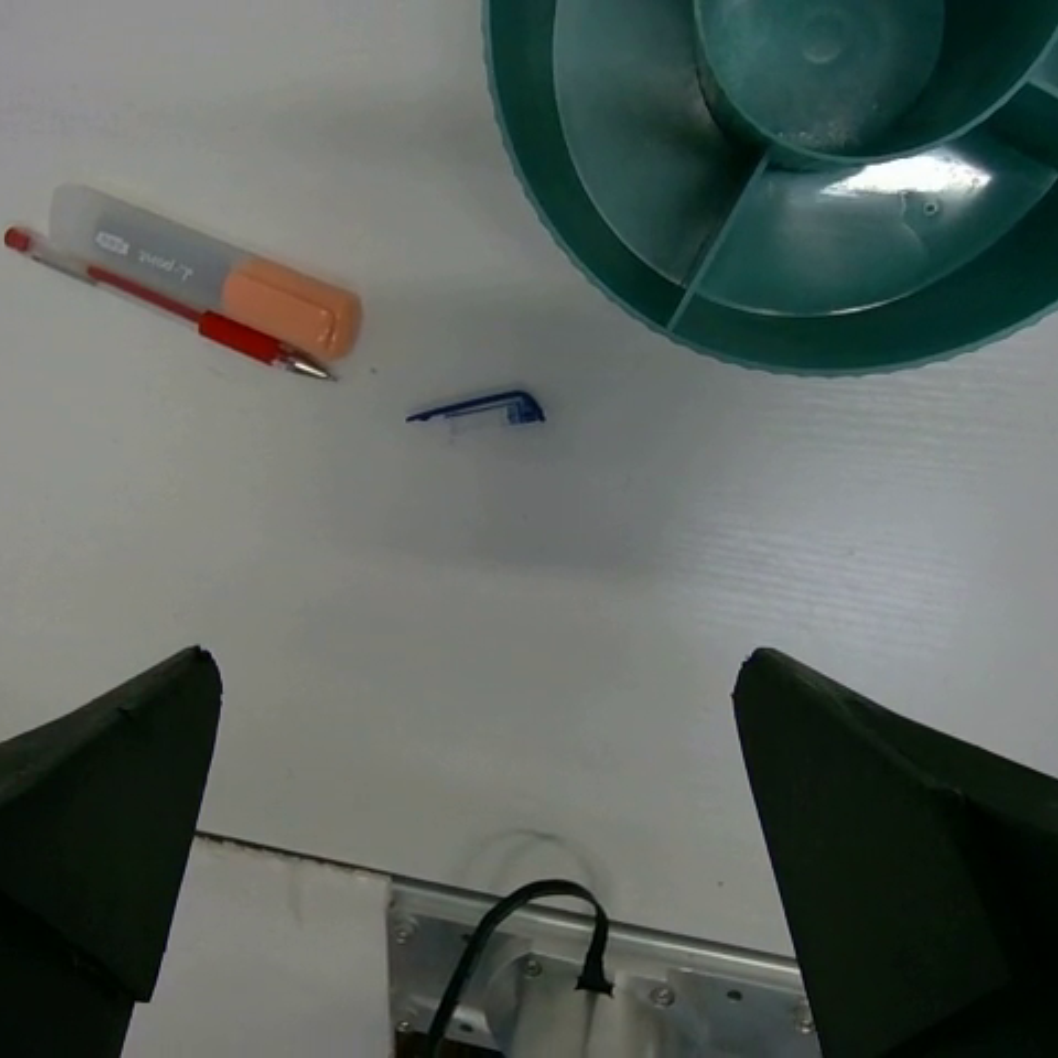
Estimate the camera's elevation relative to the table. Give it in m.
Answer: ~0.297 m.
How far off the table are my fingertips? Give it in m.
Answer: ~0.172 m.
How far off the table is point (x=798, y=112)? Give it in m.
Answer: ~0.029 m.
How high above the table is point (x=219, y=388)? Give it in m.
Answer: ~0.000 m.
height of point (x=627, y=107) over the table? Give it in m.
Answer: ~0.027 m.
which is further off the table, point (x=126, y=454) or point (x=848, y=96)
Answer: Point (x=848, y=96).
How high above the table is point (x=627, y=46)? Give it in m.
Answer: ~0.028 m.
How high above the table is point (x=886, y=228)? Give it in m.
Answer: ~0.026 m.
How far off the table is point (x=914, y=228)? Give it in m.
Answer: ~0.026 m.
